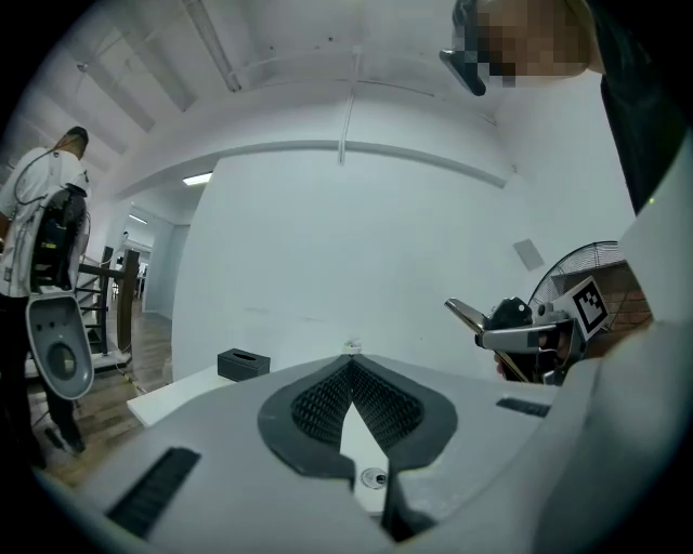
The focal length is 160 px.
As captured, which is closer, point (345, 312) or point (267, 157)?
point (345, 312)

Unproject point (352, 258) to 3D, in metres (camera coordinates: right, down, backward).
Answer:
(0.034, -0.093, -0.832)

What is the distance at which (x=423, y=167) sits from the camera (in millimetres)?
924

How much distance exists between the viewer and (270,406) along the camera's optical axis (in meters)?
0.050

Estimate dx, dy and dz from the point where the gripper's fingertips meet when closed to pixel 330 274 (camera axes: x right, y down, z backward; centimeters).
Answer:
(-8.4, -6.3, -71.0)

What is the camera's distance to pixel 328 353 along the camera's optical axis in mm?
756

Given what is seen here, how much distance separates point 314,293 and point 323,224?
37.6cm

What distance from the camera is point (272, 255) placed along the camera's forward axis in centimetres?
84.1

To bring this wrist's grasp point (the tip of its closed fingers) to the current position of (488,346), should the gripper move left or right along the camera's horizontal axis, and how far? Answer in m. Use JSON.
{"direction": "right", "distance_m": 0.214}

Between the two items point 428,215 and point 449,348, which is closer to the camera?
point 449,348

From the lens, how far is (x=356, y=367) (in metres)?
0.098

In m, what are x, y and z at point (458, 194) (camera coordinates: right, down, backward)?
(0.746, -0.544, -0.893)

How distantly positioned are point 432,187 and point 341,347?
3.570 feet

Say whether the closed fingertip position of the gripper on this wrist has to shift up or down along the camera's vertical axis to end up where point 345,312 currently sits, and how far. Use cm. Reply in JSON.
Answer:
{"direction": "down", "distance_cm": 12.4}

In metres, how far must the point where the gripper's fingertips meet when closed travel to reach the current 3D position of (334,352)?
0.725

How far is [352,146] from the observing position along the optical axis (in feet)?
3.022

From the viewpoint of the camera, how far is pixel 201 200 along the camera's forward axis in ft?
3.029

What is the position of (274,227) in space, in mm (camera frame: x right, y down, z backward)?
(-404, -275, -866)

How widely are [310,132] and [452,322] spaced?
4.932 ft

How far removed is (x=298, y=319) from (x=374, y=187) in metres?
0.855

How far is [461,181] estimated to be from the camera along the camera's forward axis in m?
0.910

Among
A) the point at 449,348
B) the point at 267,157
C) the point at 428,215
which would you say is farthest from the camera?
the point at 267,157

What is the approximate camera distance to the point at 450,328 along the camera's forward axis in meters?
0.766

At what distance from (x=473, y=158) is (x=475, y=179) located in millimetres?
162

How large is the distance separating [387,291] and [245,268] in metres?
0.779

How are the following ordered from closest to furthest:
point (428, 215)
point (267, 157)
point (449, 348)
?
point (449, 348), point (428, 215), point (267, 157)

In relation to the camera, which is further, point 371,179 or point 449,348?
point 371,179
